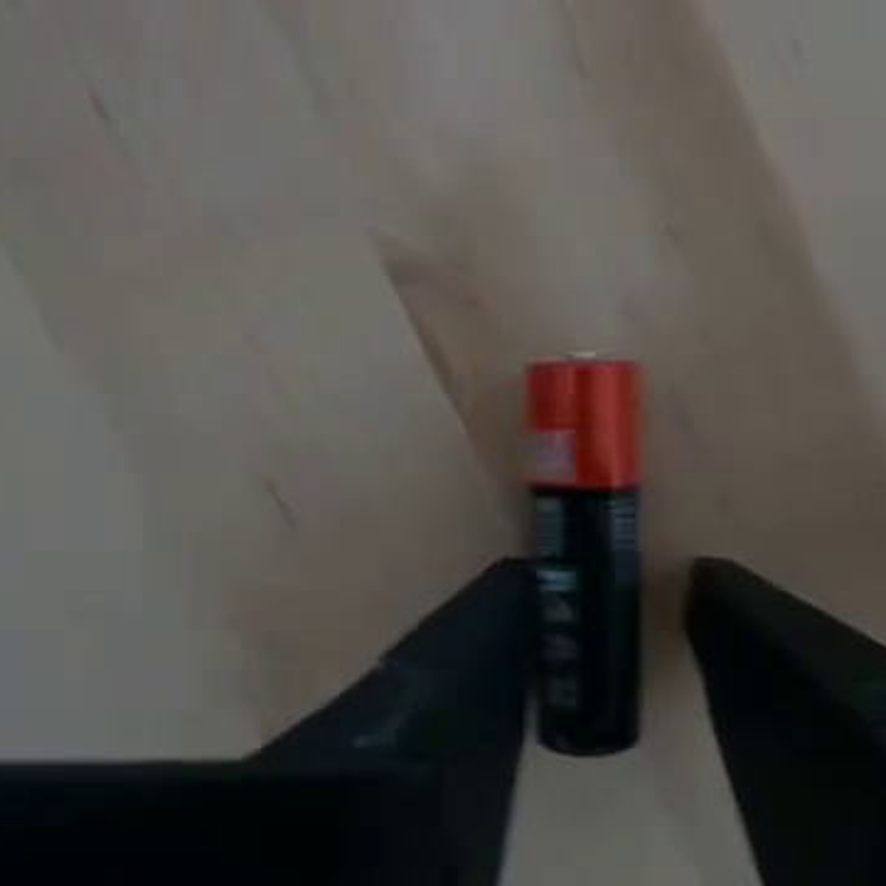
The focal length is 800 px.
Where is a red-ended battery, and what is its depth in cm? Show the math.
Location: (582, 392)
Edges: (583, 358), (583, 754)
Apparent size = 754 − 358 = 396 px
True size ≈ 4.7 cm
Distance from the camera = focal length × true size ÷ apparent size = 800 × 4.7 ÷ 396 = 9.5 cm
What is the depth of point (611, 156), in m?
0.099
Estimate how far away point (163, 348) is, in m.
0.106
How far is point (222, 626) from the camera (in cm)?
11.0
